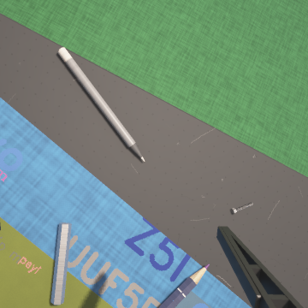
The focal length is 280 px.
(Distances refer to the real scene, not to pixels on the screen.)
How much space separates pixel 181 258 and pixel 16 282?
0.136 metres

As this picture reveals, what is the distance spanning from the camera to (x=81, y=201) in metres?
0.227

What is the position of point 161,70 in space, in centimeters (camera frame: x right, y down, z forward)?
(2.9, -31.3, 106.0)

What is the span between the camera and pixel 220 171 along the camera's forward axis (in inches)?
10.66

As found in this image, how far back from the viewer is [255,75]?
1.180m

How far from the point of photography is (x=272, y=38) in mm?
1228

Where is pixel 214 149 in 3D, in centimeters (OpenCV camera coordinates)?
(5.6, -0.4, 27.2)

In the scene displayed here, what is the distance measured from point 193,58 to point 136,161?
95.2 centimetres

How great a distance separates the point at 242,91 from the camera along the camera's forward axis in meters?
1.153

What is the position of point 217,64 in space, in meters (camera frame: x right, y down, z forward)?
(0.248, -0.352, 1.134)

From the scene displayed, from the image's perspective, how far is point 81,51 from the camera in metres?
0.976

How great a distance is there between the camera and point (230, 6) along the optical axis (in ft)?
3.895

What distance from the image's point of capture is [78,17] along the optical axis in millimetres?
987

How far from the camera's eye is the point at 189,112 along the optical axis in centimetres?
107.2
